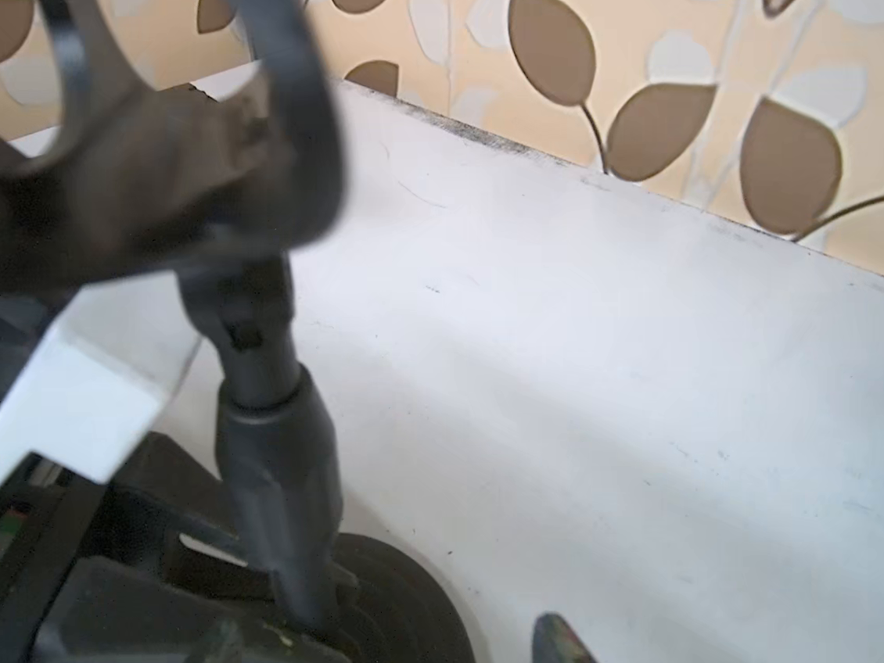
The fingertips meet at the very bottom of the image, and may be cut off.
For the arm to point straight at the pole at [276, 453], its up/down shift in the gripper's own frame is 1.0 inches up.
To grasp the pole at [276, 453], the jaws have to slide left.
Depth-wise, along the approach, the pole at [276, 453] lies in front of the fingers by 0.9 inches.
